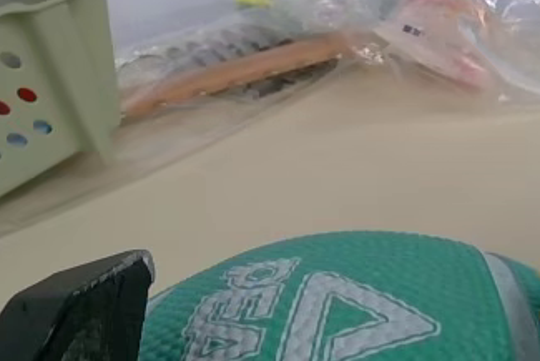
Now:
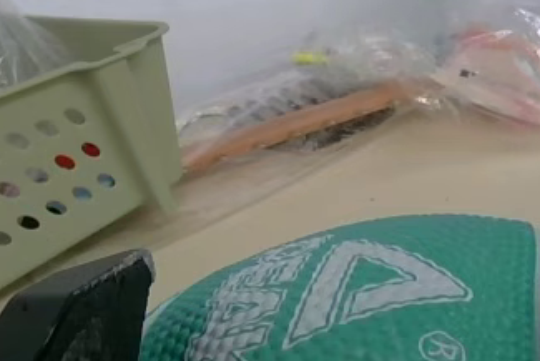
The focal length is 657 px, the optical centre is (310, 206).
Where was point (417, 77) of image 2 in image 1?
[362, 31]
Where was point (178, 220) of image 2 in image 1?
[116, 168]
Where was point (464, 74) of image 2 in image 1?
[406, 29]
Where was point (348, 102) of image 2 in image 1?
[290, 52]
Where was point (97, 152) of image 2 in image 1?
[33, 97]
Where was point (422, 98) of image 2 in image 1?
[364, 52]
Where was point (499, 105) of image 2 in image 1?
[439, 65]
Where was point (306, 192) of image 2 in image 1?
[247, 144]
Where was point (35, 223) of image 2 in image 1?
out of view
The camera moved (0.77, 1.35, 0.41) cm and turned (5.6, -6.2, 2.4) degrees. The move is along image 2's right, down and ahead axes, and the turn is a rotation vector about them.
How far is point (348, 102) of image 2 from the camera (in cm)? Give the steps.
In image 1: (290, 52)
Lens distortion: small
Corrected for the turn = (290, 52) rotated by (-5.6, 6.2, -2.4) degrees = (356, 118)
Shift in y = 118 - 102 = 16 px
Pixels from centre = 118 - 206 = -88 px
Depth = (focal length × move down - pixels from centre × move ahead) / shift = (657 × 1.35 - (-88) × 0.41) / 16 = (886.95 - (-36.08)) / 16 = 923.03 / 16 = 57.7 cm
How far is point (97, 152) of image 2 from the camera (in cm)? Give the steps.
In image 1: (33, 97)
Lens distortion: small
Corrected for the turn = (33, 97) rotated by (-5.6, 6.2, -2.4) degrees = (113, 175)
Shift in y = 175 - 152 = 23 px
Pixels from centre = 175 - 206 = -31 px
Depth = (focal length × move down - pixels from centre × move ahead) / shift = (657 × 1.35 - (-31) × 0.41) / 23 = (886.95 - (-12.71)) / 23 = 899.66 / 23 = 39.1 cm
